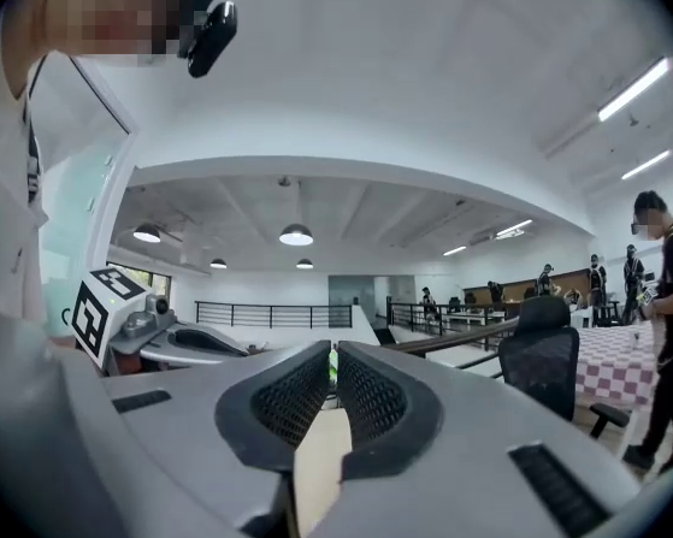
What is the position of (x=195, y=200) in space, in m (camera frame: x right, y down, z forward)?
(-3.388, -1.598, 3.556)

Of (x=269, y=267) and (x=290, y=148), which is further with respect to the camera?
(x=269, y=267)

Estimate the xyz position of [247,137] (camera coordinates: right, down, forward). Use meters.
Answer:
(-0.623, -0.902, 1.012)

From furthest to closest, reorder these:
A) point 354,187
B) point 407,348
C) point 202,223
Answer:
point 202,223
point 354,187
point 407,348

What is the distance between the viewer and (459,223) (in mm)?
4928

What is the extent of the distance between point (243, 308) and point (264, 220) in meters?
3.45

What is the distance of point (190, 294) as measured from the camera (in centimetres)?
599.5

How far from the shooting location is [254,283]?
6.44m

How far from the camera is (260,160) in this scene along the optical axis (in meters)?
1.06

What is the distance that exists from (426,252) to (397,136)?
664.5cm

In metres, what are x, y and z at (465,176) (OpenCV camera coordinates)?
(1.091, -0.768, 1.234)

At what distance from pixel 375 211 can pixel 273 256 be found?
391.5cm

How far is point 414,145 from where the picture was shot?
119.8 cm

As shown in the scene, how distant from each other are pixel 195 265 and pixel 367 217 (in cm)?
471.0

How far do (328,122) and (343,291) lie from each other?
5.89m

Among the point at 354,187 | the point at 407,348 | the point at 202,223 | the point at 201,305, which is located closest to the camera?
the point at 407,348

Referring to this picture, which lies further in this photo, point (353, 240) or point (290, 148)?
point (353, 240)

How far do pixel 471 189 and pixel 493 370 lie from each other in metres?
2.92

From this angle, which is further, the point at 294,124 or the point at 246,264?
the point at 246,264

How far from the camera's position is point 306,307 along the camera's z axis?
6639 millimetres

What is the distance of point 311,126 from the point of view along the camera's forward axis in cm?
108.8

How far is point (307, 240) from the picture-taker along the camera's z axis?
283.4 centimetres

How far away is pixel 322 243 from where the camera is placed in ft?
21.78
